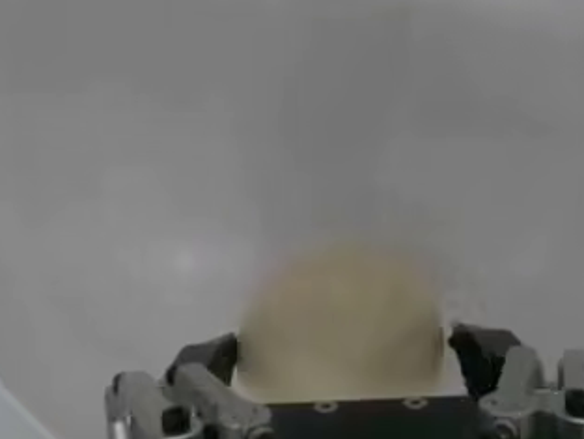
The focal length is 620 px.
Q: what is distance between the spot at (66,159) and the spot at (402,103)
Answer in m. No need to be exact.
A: 0.13
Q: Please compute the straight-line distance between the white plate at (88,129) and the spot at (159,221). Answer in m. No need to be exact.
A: 0.04
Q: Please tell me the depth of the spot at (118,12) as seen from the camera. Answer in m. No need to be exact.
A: 0.23
